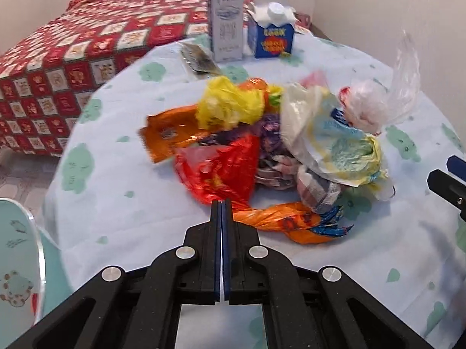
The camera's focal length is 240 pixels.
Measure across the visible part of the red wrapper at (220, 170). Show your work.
True size ~ 6.7 cm
Edge pixels: (174, 168), (255, 172)
Size in pixels = sqrt((255 - 174)**2 + (172 - 168)**2) = 81 px
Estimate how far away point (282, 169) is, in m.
0.175
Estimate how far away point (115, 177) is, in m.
0.213
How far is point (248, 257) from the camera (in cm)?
7.4
